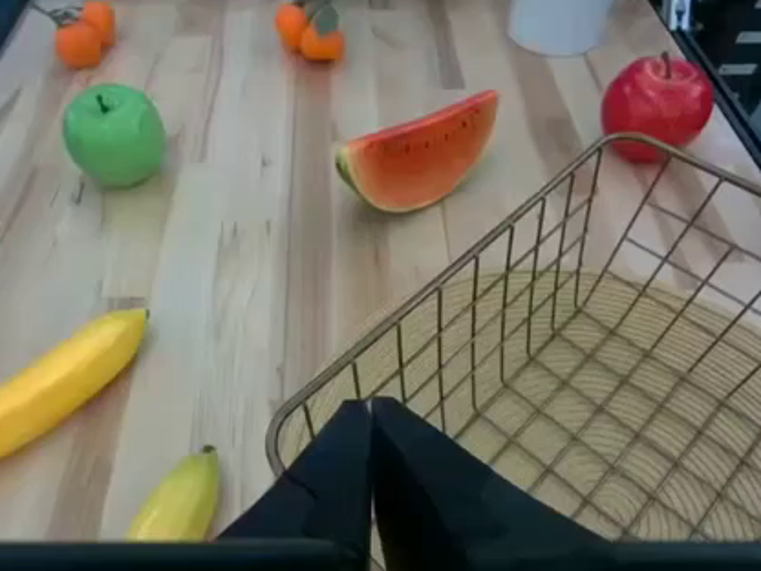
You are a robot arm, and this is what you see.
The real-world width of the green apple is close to 0.08 meters.
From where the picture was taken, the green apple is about 0.45 meters away.
